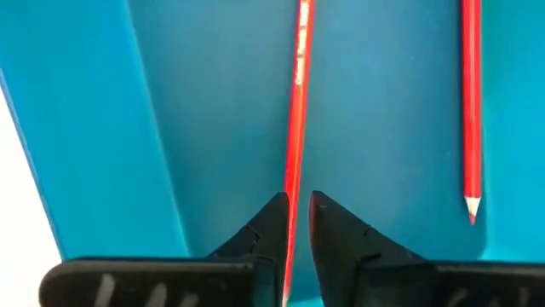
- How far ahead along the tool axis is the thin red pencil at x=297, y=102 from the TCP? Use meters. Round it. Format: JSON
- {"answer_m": 0.03}
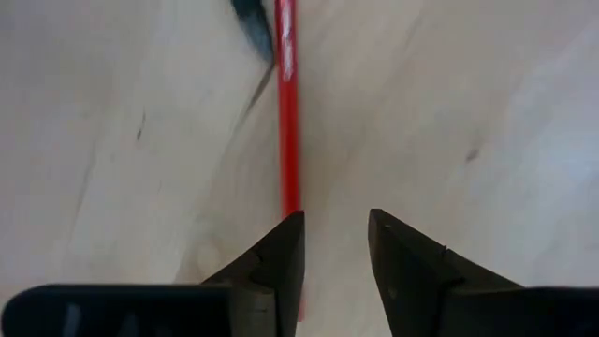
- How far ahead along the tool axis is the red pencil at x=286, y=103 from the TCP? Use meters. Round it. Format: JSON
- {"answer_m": 0.02}
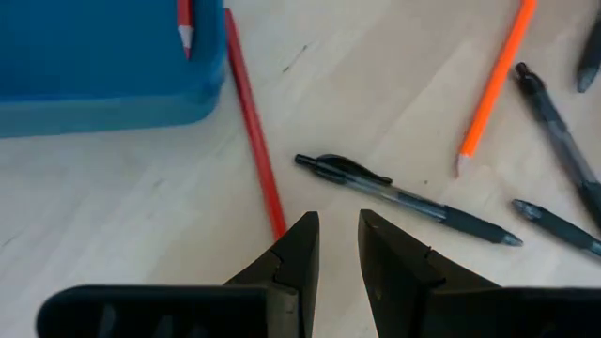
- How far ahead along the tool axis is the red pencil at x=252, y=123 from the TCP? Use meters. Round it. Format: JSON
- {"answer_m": 0.05}
